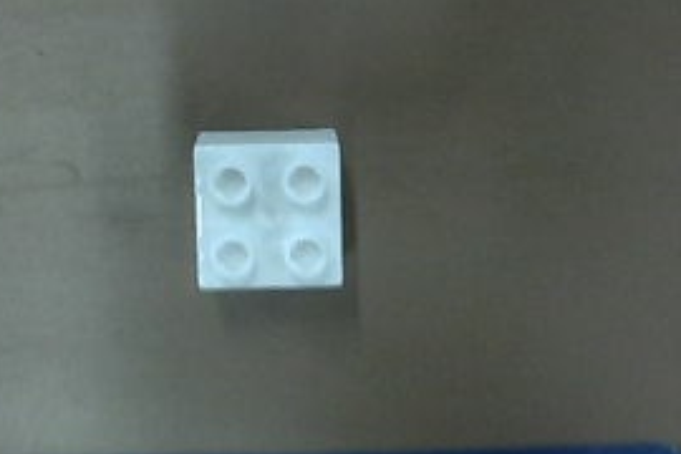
Is the white block @ (x=266, y=182) more than 5 centimeters wide, edge to edge? (Y/N)
=> N.
At what distance from the camera does the white block @ (x=266, y=182) appear?
=> 25.5 centimeters.
